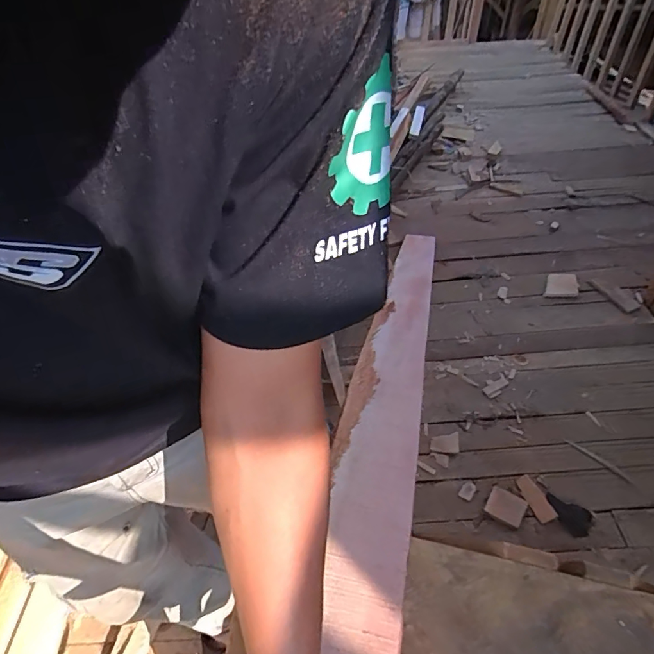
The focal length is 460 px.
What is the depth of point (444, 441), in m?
1.278
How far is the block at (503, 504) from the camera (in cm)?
113.4
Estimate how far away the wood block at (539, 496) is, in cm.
113.6
